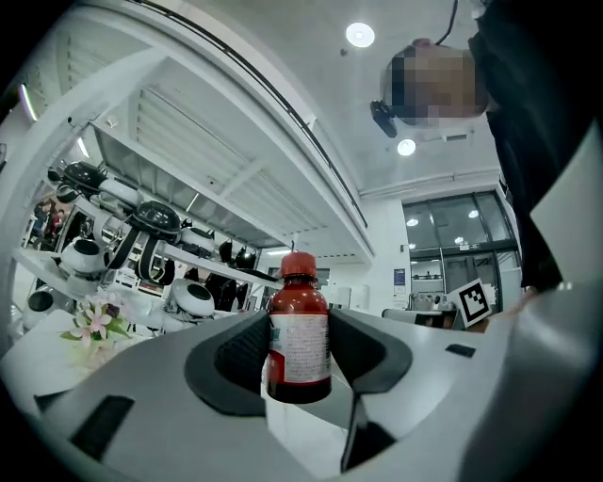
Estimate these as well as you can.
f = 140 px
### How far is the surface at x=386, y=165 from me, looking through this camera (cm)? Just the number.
350.8

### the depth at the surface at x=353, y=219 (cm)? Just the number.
255.0

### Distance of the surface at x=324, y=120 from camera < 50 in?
no

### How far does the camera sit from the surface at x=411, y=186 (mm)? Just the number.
3545

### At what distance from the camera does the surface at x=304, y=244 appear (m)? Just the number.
3.981

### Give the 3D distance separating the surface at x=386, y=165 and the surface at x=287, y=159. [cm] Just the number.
374.1

